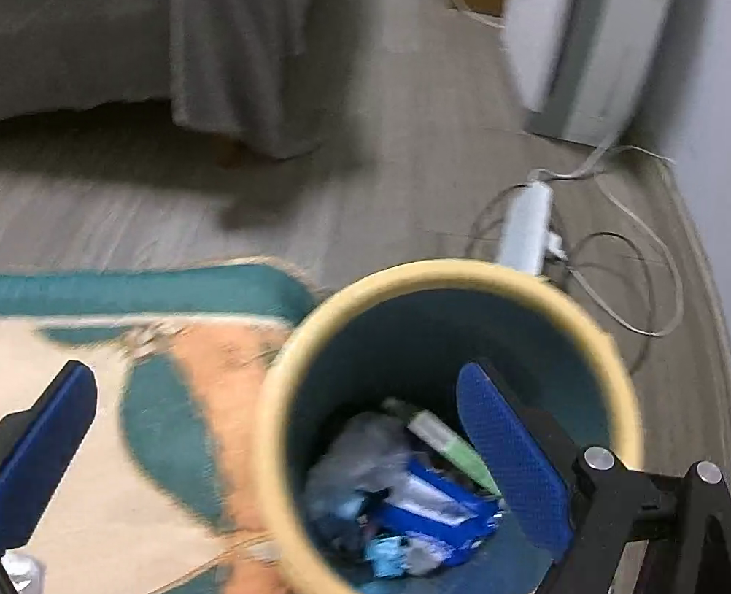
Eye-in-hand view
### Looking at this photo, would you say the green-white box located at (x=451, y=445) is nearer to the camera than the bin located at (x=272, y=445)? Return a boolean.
False

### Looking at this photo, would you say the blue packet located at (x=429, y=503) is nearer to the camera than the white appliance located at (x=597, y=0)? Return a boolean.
True

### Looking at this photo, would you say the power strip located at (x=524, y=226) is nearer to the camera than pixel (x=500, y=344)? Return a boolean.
False

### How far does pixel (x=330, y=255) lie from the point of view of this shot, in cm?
66.6 cm

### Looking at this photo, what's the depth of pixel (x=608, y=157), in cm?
85.5 cm

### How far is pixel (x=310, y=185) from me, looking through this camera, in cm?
73.9 cm

